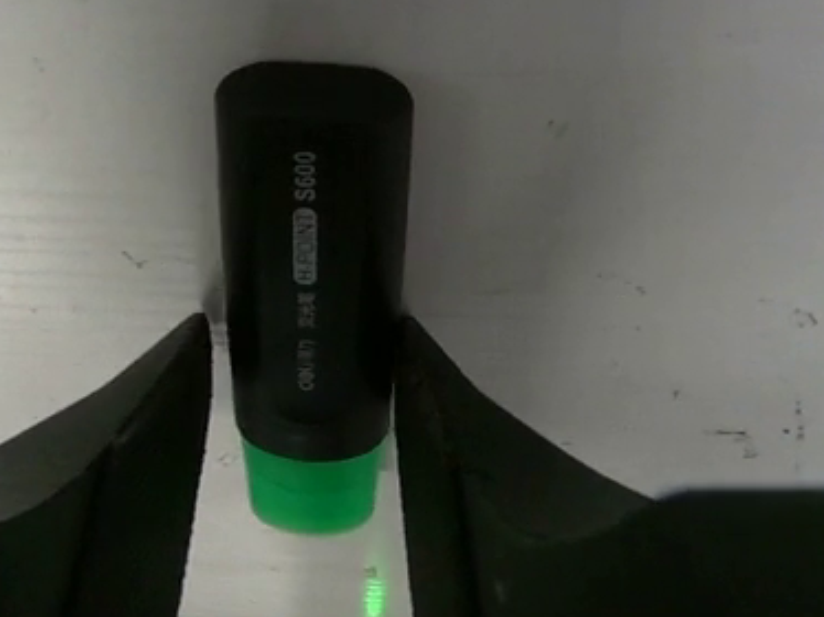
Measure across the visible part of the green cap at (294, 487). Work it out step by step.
Actual size ≈ 2.4 cm
Edge pixels: (248, 484), (376, 493)
Size in the image = sqrt((376 - 248)^2 + (493 - 484)^2) = 128 px
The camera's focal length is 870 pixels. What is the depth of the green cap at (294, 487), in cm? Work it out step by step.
Depth = focal length * actual size / size in the image = 870 * 2.4 / 128 = 16.3 cm
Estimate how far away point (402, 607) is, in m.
0.251
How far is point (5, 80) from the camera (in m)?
0.114
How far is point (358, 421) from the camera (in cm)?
14.5
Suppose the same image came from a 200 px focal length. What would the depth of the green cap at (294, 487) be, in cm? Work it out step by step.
Depth = focal length * actual size / size in the image = 200 * 2.4 / 128 = 3.8 cm
